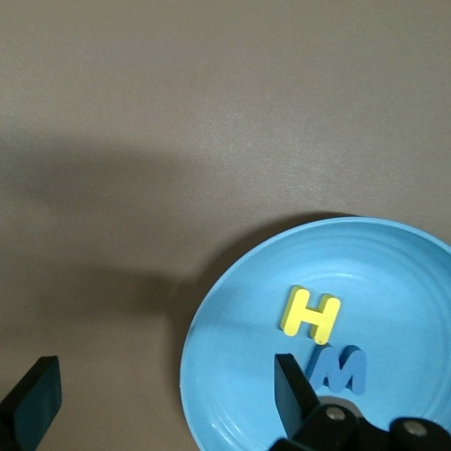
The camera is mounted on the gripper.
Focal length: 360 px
Operator: Q: how far are the fingertips from the blue plate seen at (416, 307)?
Robot: approximately 17.1 cm
